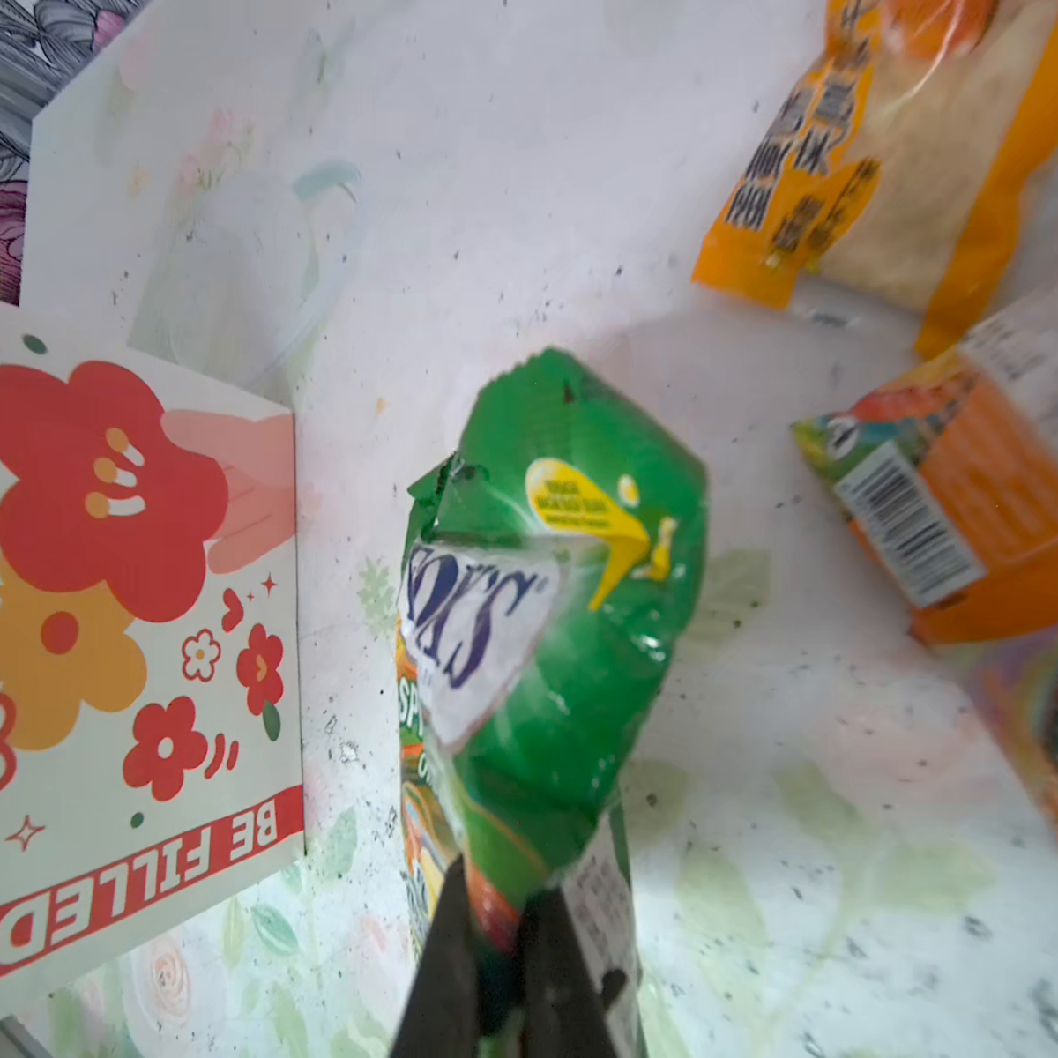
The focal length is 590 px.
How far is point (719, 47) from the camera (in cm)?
20.0
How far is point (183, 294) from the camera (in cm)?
37.7
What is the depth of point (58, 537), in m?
0.194
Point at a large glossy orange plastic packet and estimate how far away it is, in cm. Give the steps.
Location: (937, 104)
Edges: (800, 81), (1024, 195)
Size in pixels = sqrt((1024 - 800)^2 + (195 - 81)^2) = 251 px
True size ≈ 6.4 cm
Depth = focal length * true size / size in pixels = 590 * 6.4 / 251 = 15.0 cm
